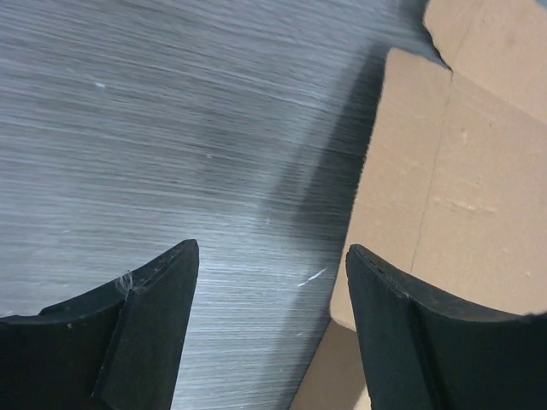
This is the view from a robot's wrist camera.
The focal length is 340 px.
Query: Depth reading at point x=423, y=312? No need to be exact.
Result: 7 cm
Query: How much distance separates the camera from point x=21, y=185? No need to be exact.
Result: 17 cm
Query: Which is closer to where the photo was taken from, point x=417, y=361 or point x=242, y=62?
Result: Point x=417, y=361
